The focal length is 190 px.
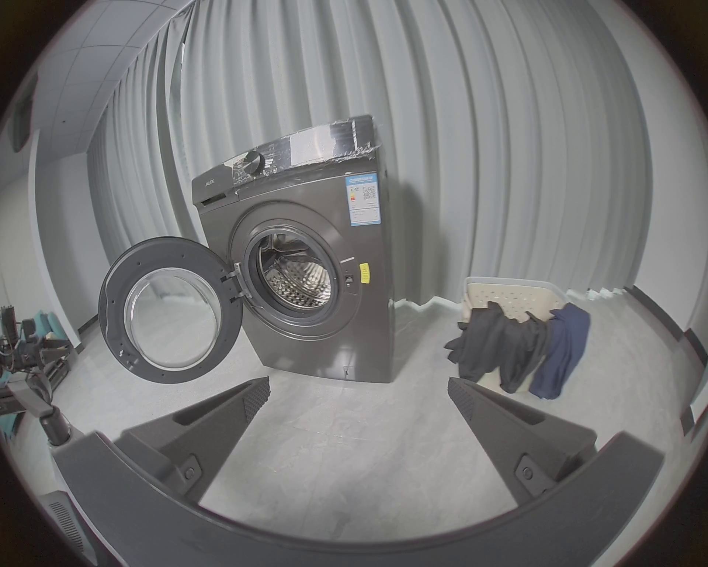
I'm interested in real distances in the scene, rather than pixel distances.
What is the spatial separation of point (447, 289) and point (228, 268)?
3.617ft

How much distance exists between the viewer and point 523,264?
87.4 cm

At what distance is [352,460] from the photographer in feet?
1.475

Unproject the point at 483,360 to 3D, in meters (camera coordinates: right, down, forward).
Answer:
(0.358, 0.214, 0.448)

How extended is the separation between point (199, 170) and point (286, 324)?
4.152 feet

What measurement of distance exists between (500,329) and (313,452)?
0.660 metres

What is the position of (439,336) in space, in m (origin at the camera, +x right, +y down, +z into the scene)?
(0.419, 0.260, 0.880)

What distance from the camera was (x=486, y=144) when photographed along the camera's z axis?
68.2 centimetres

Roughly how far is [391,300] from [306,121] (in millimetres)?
977

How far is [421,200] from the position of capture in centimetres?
84.4

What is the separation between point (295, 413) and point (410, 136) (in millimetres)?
1261

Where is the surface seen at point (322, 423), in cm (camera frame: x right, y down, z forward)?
(-11.1, 48.7, 57.4)

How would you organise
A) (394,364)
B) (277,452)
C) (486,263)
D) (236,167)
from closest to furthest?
(236,167) < (277,452) < (394,364) < (486,263)

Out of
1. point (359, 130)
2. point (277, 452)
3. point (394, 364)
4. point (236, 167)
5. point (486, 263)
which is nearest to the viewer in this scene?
point (359, 130)

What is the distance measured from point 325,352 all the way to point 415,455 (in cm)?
44.8

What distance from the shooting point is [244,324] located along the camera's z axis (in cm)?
69.6

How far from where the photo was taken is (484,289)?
0.641m

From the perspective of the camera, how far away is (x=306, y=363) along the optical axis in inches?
28.02

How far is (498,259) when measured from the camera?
0.904 meters

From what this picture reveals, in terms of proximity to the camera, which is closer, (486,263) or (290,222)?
(290,222)

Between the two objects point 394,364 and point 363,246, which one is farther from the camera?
point 394,364

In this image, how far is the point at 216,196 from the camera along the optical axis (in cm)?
46.2

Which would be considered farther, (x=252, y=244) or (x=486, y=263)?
(x=486, y=263)
